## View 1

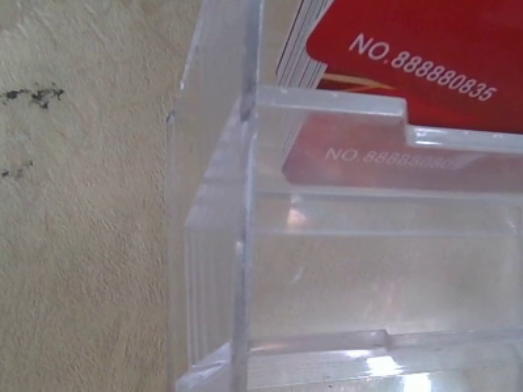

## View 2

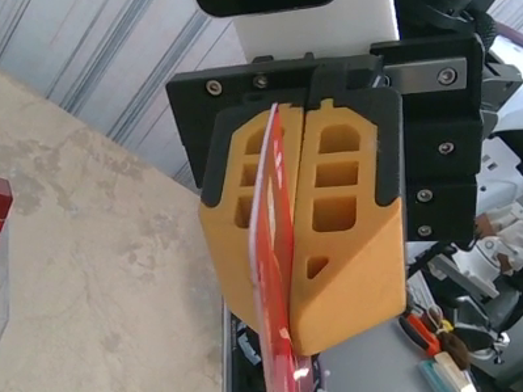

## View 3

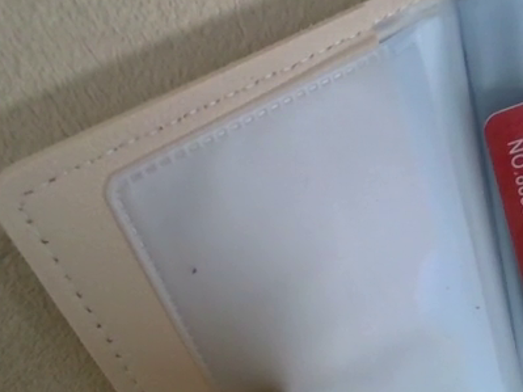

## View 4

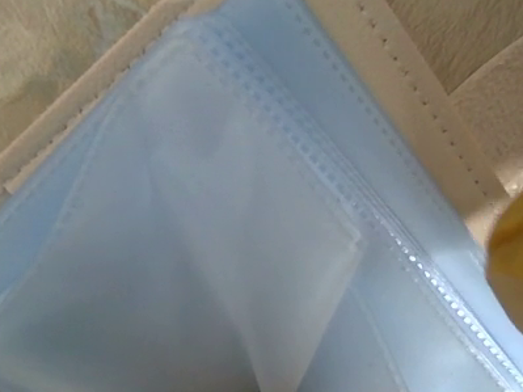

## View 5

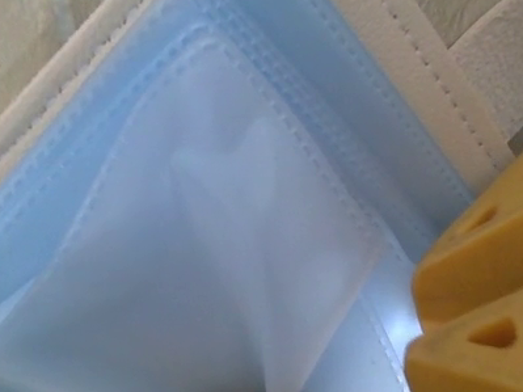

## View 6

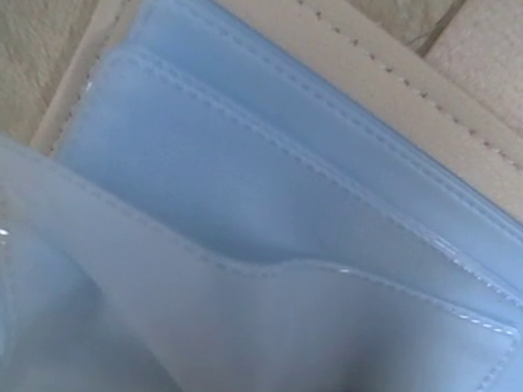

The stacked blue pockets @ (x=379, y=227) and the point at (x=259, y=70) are 1.2 inches apart.
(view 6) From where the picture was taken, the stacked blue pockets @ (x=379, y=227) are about 3.1 inches away.
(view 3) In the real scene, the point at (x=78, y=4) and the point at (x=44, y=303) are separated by 1.7 inches, point to point.
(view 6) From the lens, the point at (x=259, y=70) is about 2.9 inches away.
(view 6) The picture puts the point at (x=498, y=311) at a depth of 3.2 inches.
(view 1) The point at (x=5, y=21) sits 4.4 inches from the camera.
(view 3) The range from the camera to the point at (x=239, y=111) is 2.9 inches.
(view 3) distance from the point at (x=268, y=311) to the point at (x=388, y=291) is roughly 1.0 inches
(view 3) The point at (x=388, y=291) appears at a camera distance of 3.7 inches.
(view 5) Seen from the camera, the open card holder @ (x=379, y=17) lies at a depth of 3.1 inches.
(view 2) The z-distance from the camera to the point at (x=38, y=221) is 19.4 inches.
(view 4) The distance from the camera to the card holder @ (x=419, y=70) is 3.4 inches.
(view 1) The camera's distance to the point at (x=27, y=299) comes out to 4.2 inches.
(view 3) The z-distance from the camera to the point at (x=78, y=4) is 2.7 inches.
